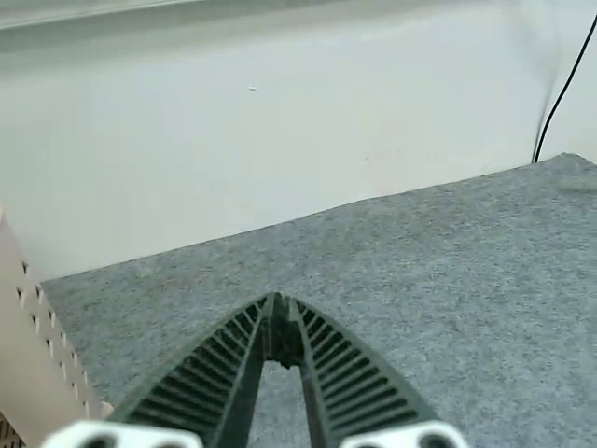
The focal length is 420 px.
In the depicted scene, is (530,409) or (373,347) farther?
(373,347)

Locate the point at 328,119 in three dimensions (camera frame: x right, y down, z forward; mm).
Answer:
(22, -116, 466)

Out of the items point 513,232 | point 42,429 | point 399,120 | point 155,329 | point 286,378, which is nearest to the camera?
point 42,429

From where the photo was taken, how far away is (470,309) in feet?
1.080

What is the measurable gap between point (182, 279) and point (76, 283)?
4.72 inches

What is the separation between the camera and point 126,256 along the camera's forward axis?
0.470 m

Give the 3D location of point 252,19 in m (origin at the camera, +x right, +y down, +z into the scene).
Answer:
(-0.054, -0.197, 0.405)

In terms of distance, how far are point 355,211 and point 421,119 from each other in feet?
0.433

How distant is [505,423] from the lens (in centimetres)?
24.3

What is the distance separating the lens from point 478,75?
1.600ft

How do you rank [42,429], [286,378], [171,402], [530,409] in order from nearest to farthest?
[171,402] < [42,429] < [530,409] < [286,378]

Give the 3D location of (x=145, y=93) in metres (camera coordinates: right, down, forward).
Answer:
(-0.158, -0.126, 0.408)

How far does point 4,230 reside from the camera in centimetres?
20.5

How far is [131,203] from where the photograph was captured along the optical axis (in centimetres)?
44.9

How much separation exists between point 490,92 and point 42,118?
1.573 ft

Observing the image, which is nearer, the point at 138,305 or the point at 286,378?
the point at 286,378

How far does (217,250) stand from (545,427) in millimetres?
337

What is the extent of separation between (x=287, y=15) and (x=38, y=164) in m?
0.282

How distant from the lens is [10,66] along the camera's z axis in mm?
370

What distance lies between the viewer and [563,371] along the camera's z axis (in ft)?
0.880

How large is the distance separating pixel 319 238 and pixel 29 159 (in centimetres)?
29.5

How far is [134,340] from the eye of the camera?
0.353 metres

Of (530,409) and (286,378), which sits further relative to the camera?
(286,378)
